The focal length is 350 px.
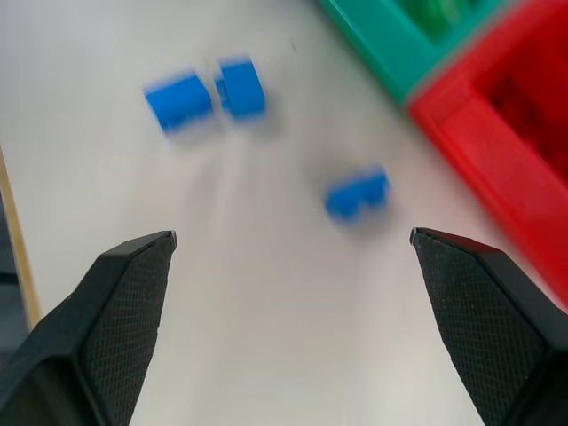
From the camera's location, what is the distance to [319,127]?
216 millimetres

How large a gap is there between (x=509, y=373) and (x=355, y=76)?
8.19 inches

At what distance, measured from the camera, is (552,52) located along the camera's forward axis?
16.0 centimetres

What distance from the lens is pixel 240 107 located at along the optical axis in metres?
0.207

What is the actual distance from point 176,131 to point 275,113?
2.46 inches

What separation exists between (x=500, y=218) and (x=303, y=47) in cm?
16.8

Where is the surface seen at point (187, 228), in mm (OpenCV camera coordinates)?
(-49, 9, 189)

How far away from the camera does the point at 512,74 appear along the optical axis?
0.176 metres

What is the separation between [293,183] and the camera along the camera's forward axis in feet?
0.658

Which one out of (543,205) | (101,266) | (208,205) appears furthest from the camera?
(208,205)

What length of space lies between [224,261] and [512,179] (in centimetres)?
14.3

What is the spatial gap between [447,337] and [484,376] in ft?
0.047

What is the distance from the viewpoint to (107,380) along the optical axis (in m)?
0.061

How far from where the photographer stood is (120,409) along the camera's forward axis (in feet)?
0.214

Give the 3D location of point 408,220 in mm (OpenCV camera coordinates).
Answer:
(70, 5, 189)

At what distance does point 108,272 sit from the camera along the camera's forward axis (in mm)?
69

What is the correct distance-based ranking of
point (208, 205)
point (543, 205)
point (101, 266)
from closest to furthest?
point (101, 266) < point (543, 205) < point (208, 205)

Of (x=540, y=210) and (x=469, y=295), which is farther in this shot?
(x=540, y=210)

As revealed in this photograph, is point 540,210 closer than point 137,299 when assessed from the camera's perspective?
No

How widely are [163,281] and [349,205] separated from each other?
0.115 meters

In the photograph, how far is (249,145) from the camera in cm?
21.1

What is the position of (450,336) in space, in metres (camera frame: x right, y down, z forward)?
(0.040, 0.029, 0.082)

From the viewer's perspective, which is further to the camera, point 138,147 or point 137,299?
point 138,147
